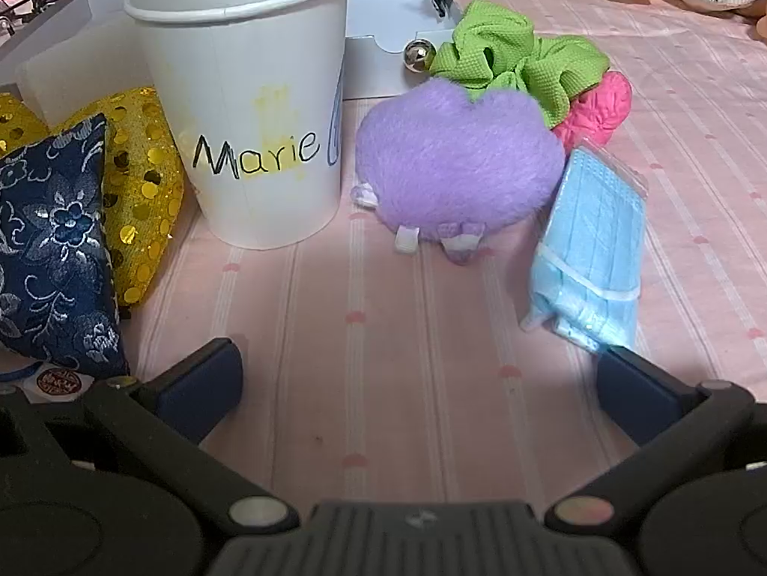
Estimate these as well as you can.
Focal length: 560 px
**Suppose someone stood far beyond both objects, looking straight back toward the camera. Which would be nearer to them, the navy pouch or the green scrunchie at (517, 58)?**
The green scrunchie.

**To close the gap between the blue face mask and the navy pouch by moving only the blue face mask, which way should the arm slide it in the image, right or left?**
Left.

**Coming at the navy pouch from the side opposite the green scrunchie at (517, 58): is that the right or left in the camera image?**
Left.

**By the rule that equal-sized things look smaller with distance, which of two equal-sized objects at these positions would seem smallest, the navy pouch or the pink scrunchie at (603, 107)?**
The pink scrunchie.

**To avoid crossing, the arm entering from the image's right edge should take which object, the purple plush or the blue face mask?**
The blue face mask.

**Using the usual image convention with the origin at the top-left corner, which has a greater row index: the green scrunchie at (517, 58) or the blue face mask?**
The blue face mask.

